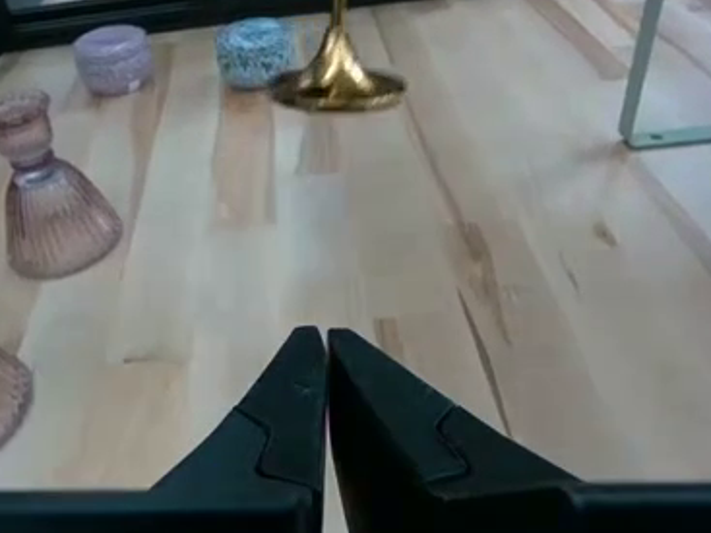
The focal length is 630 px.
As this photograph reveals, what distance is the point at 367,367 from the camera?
0.089m

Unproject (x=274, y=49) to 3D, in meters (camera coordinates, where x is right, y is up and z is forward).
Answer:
(-0.063, 0.165, 0.471)

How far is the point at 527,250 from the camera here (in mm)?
340

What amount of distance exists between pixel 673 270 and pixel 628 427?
0.100 meters

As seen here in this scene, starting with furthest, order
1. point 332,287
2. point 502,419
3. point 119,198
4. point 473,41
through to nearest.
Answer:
point 473,41
point 119,198
point 332,287
point 502,419

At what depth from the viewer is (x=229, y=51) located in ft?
1.553

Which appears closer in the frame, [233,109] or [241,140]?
[241,140]

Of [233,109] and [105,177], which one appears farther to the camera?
[233,109]

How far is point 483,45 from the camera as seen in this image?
528 millimetres

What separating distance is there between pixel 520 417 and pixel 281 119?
28.1cm

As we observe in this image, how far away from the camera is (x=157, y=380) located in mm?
282

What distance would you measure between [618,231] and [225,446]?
0.323 metres

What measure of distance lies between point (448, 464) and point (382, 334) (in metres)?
0.236

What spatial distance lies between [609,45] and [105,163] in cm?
39.6

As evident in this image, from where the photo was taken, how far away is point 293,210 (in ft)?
1.225

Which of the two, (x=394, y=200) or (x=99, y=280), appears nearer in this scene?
(x=99, y=280)

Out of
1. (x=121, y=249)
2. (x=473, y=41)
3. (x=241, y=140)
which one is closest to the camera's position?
(x=121, y=249)

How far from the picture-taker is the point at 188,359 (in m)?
0.291

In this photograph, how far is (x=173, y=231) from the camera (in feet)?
1.193

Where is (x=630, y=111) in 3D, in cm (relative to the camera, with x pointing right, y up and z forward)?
(16.4, 9.4, 40.0)

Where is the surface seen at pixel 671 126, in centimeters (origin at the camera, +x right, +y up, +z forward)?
(19.7, 8.8, 42.1)

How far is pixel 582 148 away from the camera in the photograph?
1.340ft

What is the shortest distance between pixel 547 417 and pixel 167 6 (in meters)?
0.524
